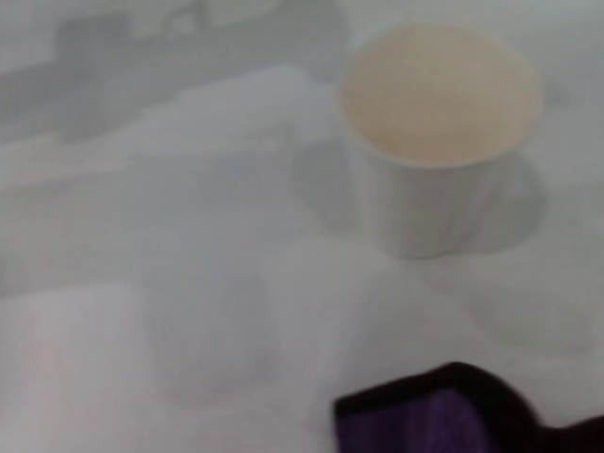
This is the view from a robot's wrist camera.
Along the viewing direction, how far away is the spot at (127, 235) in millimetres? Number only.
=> 294
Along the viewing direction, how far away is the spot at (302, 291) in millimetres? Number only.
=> 270
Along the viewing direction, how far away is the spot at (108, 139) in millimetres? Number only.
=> 329
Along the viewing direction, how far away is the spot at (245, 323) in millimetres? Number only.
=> 264
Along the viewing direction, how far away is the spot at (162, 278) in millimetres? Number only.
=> 280
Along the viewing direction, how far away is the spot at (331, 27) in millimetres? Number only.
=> 364
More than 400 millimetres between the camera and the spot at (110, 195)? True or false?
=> False.
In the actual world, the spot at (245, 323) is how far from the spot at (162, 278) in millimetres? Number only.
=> 48
